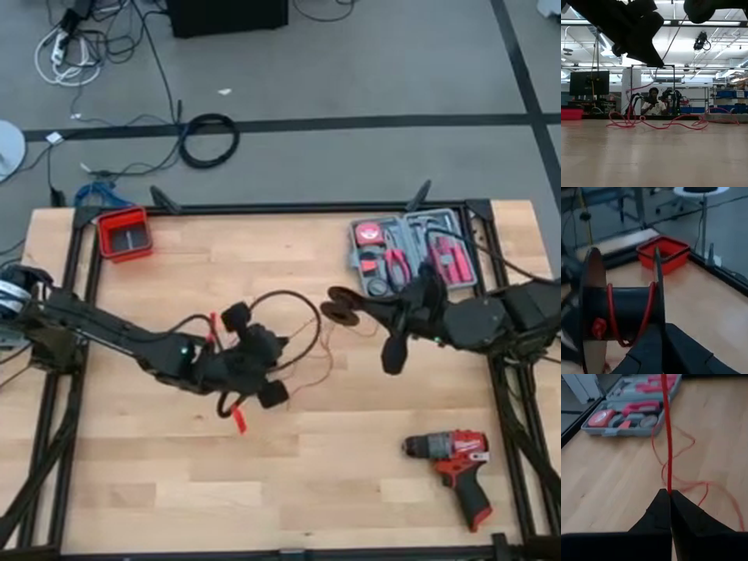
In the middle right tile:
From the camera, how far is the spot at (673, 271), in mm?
678 millimetres or so.
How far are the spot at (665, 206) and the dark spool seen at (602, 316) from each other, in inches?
137.0 inches or so.
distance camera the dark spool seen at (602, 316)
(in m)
It's roughly 0.116 metres from the lens.
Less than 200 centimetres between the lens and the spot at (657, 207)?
no
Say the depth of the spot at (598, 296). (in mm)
It's 119 millimetres away.
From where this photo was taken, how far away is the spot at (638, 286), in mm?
That's 632 millimetres.
